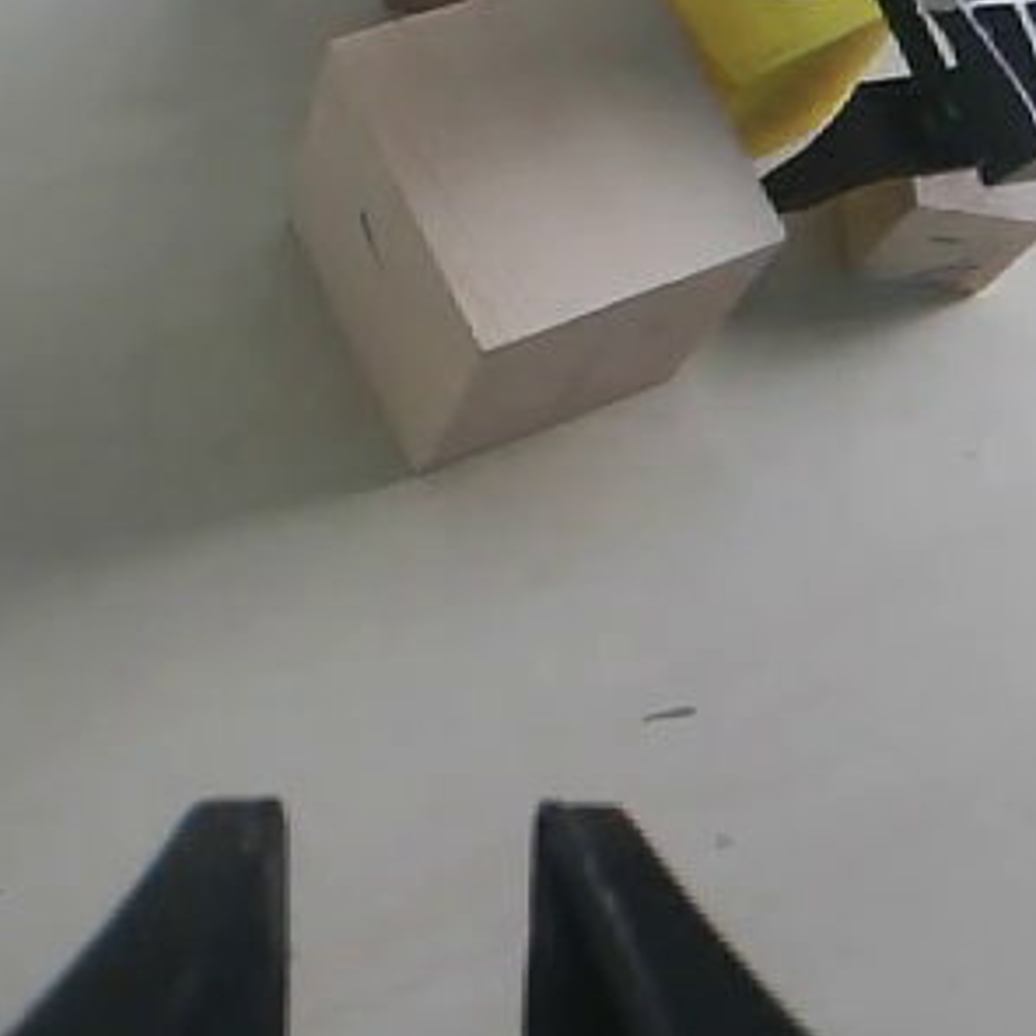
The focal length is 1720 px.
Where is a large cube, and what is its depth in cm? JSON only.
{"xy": [530, 201], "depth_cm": 37.4}
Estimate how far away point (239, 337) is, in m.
0.438
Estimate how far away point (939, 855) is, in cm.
42.0
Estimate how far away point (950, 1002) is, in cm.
40.8
